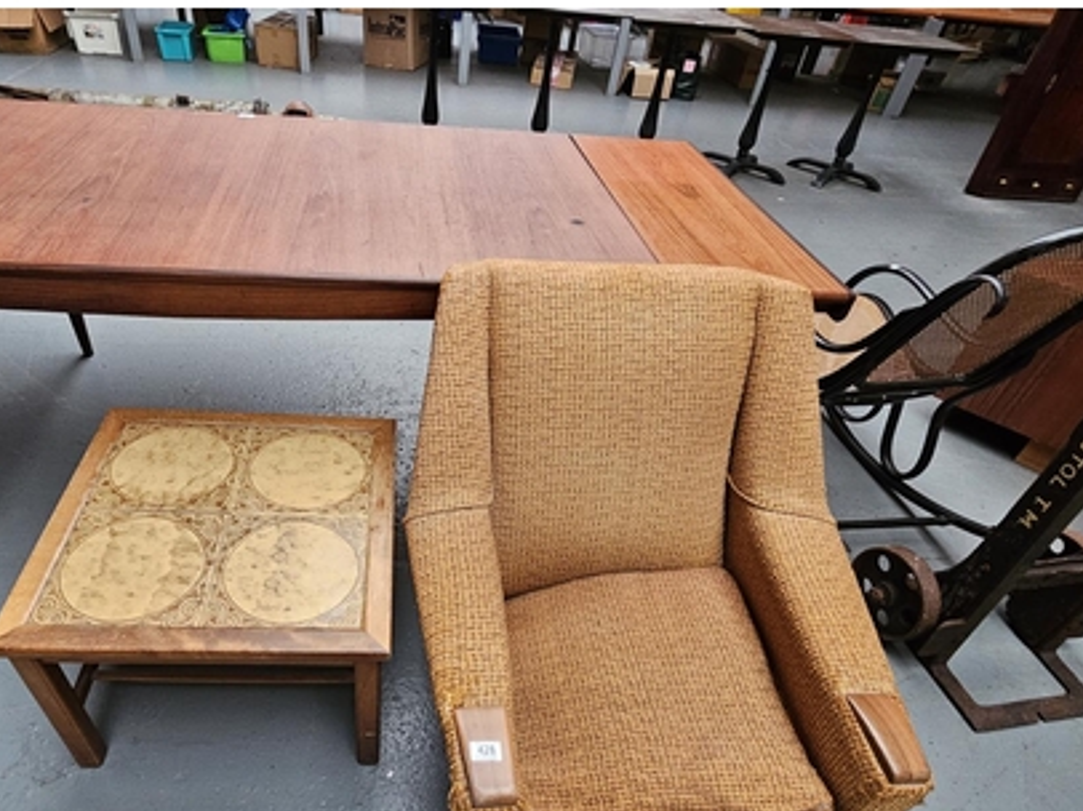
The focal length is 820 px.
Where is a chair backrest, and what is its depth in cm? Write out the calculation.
Location: (638, 409)
Opposite edges: (486, 454), (809, 356)
Span in pixels = √((809 - 486)² + (454 - 356)²) = 338 px
Real span ≈ 50.2 cm
Depth = focal length × real span / span in pixels = 820 × 50.2 / 338 = 121.8 cm
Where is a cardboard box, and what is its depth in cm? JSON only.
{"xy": [28, 30], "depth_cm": 435.9}
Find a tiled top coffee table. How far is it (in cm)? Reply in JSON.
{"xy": [209, 564], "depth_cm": 118.4}
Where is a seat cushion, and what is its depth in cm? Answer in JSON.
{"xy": [657, 718], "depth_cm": 111.2}
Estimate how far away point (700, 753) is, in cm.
108.1
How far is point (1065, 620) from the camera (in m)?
1.580
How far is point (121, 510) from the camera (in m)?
1.242
